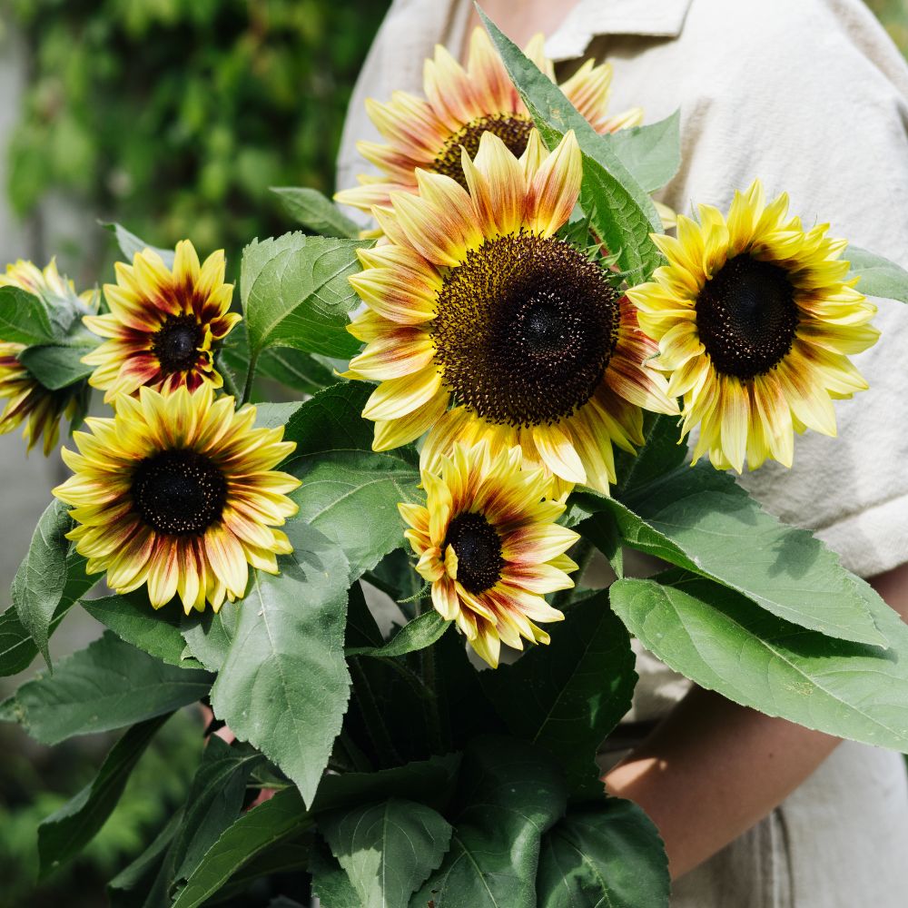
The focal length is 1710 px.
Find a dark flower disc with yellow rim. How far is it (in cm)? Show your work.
Pixel: (502, 323)
Endpoints: (423, 173), (600, 489)
Span in pixels = sqrt((600 - 423)^2 + (489 - 173)^2) = 362 px
Physical span: about 16.4 cm
Distance = focal length * physical span / span in pixels = 1710 * 16.4 / 362 = 77.5 cm
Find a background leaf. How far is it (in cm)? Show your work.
Pixel: (291, 661)
Endpoints: (304, 525), (307, 803)
Span in pixels = sqrt((307 - 304)^2 + (803 - 525)^2) = 278 px
Physical span: about 12.1 cm
Distance = focal length * physical span / span in pixels = 1710 * 12.1 / 278 = 74.4 cm
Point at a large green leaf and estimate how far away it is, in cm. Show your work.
Pixel: (743, 551)
Endpoints: (585, 497), (884, 638)
Span in pixels = sqrt((884 - 585)^2 + (638 - 497)^2) = 331 px
Physical span: about 15.2 cm
Distance = focal length * physical span / span in pixels = 1710 * 15.2 / 331 = 78.5 cm
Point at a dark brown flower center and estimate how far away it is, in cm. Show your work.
Pixel: (525, 329)
Endpoints: (494, 421), (554, 238)
Span in pixels = sqrt((554 - 494)^2 + (421 - 238)^2) = 193 px
Physical span: about 8.8 cm
Distance = focal length * physical span / span in pixels = 1710 * 8.8 / 193 = 78.0 cm
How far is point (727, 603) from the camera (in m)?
0.795
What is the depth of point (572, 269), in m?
0.771
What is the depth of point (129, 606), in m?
0.780
